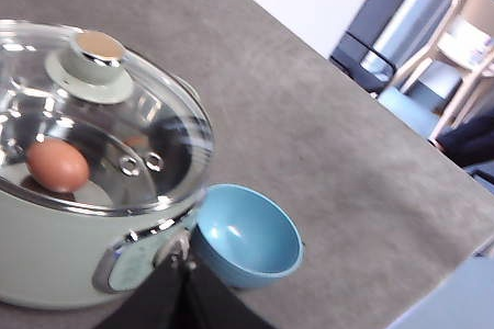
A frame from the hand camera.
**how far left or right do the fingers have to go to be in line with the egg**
0.106 meters to the left

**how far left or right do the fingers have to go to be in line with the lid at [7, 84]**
0.157 meters to the left

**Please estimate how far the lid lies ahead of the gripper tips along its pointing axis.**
0.330 meters

